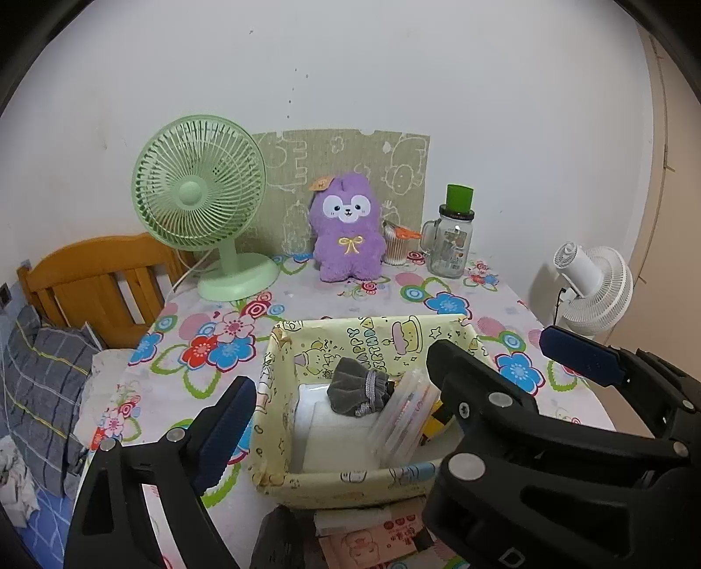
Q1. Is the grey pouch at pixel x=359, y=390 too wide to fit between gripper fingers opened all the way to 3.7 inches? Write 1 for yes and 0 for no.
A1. 0

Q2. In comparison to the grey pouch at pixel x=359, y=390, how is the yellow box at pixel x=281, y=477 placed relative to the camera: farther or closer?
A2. Closer

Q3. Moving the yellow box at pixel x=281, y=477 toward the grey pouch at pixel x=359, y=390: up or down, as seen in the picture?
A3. Up

